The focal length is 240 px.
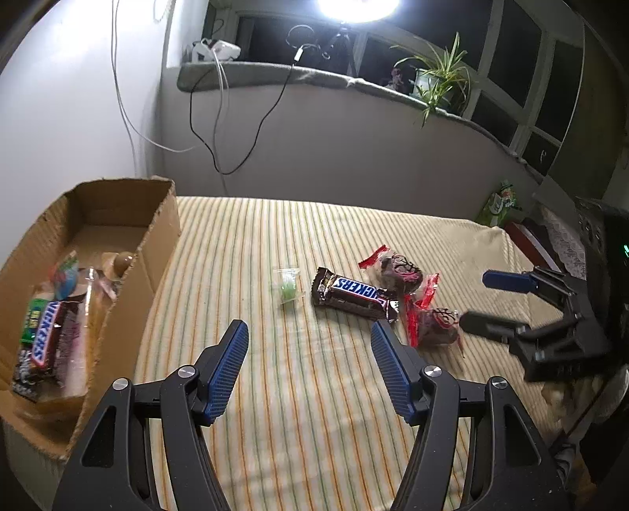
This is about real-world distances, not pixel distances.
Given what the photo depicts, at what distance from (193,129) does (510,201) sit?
109.7 centimetres

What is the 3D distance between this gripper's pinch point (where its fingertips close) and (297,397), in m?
0.065

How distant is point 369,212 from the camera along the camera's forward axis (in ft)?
1.154

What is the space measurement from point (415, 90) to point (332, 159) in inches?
16.06

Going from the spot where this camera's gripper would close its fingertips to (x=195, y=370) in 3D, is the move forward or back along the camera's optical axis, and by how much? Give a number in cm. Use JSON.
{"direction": "back", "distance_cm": 5.9}

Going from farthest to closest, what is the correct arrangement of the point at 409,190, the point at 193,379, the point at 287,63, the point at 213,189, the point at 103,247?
1. the point at 409,190
2. the point at 213,189
3. the point at 287,63
4. the point at 103,247
5. the point at 193,379

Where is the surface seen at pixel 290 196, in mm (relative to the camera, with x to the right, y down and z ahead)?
(-57, -186, 683)

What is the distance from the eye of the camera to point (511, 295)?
10.85 inches

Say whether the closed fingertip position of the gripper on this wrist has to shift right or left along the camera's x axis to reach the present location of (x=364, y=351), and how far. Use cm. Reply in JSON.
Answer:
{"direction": "right", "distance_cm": 4.6}

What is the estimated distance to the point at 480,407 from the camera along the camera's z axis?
0.054 meters

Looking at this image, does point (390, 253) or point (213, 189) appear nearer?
point (390, 253)

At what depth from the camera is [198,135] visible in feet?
1.652

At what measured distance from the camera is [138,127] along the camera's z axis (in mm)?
360

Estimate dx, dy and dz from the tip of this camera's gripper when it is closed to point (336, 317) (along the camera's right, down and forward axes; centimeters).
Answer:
(2.4, 1.6, 7.8)

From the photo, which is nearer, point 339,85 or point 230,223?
point 230,223

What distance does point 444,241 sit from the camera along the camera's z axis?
1.102 feet

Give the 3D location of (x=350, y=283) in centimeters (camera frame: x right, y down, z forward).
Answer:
(3.7, 2.1, 21.7)

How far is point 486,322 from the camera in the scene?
12.7 centimetres

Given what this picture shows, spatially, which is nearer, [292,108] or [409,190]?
[292,108]

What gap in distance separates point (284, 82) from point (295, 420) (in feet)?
2.027

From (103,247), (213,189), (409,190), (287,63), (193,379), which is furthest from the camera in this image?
(409,190)

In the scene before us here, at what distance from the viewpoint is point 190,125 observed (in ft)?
1.576

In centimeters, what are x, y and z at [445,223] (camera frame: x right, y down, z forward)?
(24.2, -6.6, 37.9)

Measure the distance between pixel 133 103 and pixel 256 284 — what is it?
46.0cm

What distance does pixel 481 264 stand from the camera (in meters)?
0.318

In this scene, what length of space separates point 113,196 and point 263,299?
0.218 m

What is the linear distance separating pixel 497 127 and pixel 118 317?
2206mm
